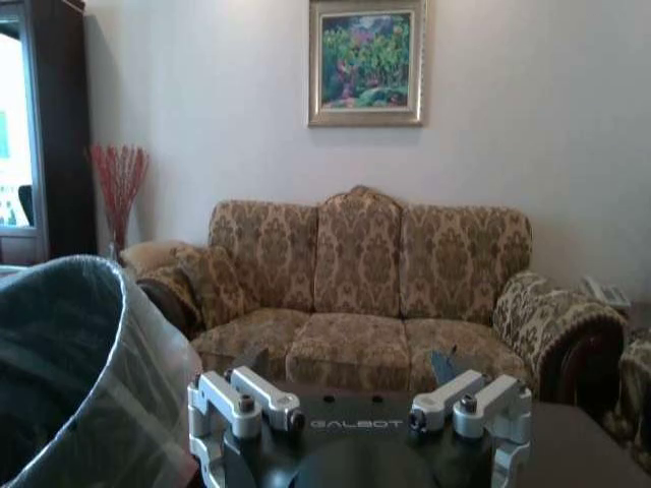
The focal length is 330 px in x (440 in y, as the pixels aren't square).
> Please report the distance between the lens and the surface at (x=190, y=226).
1. 2.6 metres
2. 1.5 metres
1. 2.6 metres
> Please report the distance between the lens and the surface at (x=332, y=251).
1. 2.1 metres
2. 1.4 metres
1. 2.1 metres
> Please report the distance between the lens and the surface at (x=226, y=160).
1. 8.5 metres
2. 4.7 metres
3. 1.4 metres
4. 2.5 metres
4. 2.5 metres
> Please report the distance between the lens and the surface at (x=220, y=223).
1. 2.3 metres
2. 1.1 metres
1. 2.3 metres
> Please report the distance between the lens and the surface at (x=544, y=304).
1. 2.5 metres
2. 0.5 metres
3. 0.9 metres
4. 1.5 metres
4. 1.5 metres
> Please report the distance between the lens and the surface at (x=71, y=67).
1. 0.6 metres
2. 0.3 metres
3. 2.5 metres
4. 1.2 metres
3. 2.5 metres
> distance camera the surface at (x=284, y=165)
1. 4.1 metres
2. 2.5 metres
3. 1.5 metres
4. 0.9 metres
2. 2.5 metres
